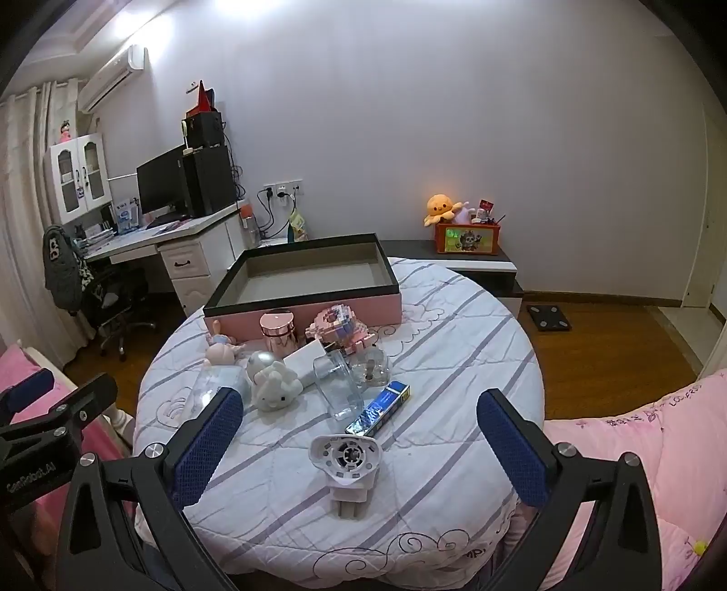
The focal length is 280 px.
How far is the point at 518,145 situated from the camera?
1.148 metres

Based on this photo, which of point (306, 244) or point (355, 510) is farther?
point (306, 244)

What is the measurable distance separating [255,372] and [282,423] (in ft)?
0.202

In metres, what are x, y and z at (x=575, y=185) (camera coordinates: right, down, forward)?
(1.301, -0.756, 1.176)

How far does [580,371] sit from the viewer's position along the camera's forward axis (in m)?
1.070

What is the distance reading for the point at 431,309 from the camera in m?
0.409

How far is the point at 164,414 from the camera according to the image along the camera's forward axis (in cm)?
26.7

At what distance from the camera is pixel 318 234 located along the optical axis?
161.6cm

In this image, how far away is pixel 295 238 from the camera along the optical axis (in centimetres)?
145.6

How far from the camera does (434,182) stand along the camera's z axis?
1.361m

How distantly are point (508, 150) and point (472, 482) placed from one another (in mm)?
1594

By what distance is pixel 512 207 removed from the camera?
1.348 metres

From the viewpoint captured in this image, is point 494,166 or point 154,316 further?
point 154,316

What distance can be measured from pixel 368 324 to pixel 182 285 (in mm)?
1317

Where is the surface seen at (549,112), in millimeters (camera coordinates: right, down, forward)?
(1070, -1116, 986)

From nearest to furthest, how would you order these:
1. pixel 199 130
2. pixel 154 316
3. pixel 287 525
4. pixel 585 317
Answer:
pixel 287 525
pixel 199 130
pixel 585 317
pixel 154 316

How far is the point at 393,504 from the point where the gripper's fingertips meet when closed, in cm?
13.3

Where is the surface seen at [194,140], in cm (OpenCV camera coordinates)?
(-85.7, -90.0, 108.6)

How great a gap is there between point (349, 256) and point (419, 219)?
3.496ft

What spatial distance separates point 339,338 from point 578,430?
460 millimetres

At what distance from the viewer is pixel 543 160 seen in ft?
3.788

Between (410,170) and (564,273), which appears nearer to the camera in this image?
(410,170)

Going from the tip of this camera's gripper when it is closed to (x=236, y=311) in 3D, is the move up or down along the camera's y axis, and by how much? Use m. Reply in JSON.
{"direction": "up", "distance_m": 0.037}

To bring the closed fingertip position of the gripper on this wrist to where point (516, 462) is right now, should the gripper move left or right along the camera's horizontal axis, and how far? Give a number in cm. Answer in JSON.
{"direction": "right", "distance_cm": 5.0}

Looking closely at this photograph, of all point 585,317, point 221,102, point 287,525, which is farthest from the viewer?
point 585,317

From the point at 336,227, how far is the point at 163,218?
118.7 centimetres

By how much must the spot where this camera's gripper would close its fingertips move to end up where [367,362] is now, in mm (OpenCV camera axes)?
(10, 20, 185)
